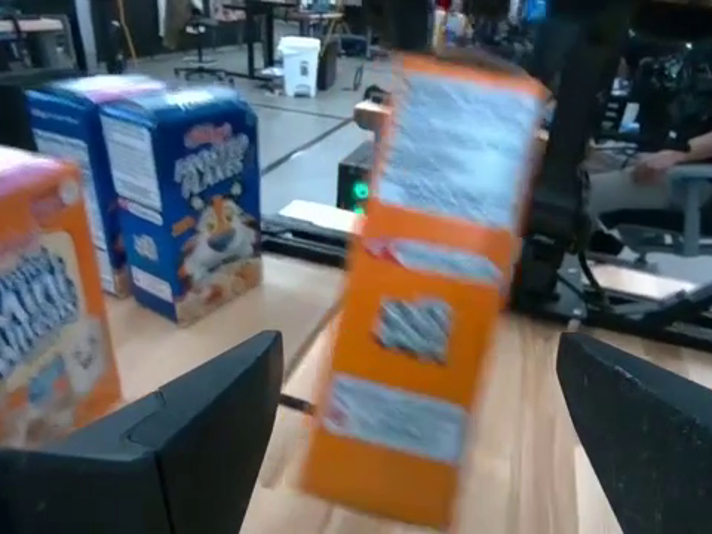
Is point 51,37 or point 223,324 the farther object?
point 51,37

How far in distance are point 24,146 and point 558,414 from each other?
10.959 feet

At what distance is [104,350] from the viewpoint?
0.221m

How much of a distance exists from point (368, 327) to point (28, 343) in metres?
0.130

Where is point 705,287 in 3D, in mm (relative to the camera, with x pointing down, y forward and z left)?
(23, 521, -398)

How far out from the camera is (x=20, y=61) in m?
3.367

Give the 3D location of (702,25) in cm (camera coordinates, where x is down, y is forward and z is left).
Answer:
(-10.6, 20.2, -15.2)

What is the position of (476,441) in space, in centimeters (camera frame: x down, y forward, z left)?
(15.3, 41.4, -10.6)

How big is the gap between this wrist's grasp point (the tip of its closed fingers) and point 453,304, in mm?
18

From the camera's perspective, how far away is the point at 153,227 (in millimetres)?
263

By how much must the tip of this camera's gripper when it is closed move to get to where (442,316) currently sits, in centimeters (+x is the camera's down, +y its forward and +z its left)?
(-0.7, 1.2, -0.6)

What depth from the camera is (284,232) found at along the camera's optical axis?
70.7cm

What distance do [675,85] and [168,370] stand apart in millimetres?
1681

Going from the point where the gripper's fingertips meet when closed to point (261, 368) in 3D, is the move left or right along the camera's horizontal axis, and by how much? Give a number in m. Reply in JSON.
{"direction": "left", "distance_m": 0.034}

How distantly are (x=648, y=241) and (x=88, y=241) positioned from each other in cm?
218.5

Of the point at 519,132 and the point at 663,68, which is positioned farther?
the point at 663,68

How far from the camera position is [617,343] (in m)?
0.546

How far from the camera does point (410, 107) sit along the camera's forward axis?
0.125m

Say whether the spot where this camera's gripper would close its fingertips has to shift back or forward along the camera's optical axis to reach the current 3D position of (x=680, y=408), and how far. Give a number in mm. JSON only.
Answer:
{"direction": "back", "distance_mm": 42}

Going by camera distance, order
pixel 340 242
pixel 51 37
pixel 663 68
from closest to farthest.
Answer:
1. pixel 340 242
2. pixel 663 68
3. pixel 51 37

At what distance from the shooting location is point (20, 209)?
0.162 metres

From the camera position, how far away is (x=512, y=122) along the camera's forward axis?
0.119m

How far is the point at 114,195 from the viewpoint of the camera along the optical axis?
28.1 centimetres

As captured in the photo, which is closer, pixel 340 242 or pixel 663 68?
pixel 340 242

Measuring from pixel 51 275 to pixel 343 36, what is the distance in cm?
678.6

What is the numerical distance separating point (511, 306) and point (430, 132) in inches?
20.00

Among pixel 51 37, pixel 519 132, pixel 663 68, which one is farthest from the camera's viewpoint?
pixel 51 37
